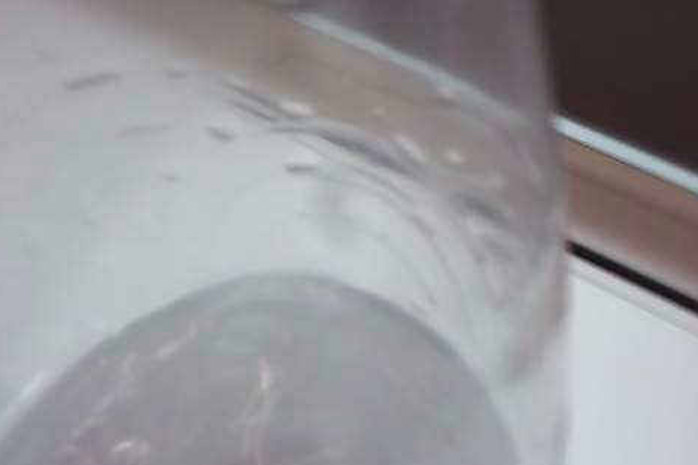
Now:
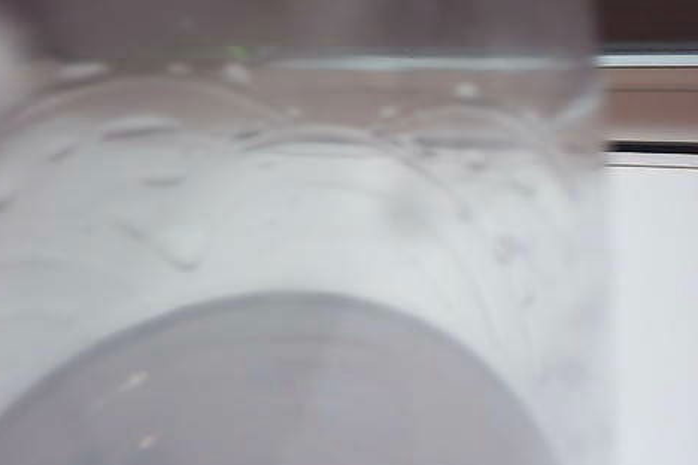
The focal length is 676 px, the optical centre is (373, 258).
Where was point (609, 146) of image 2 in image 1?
[566, 245]
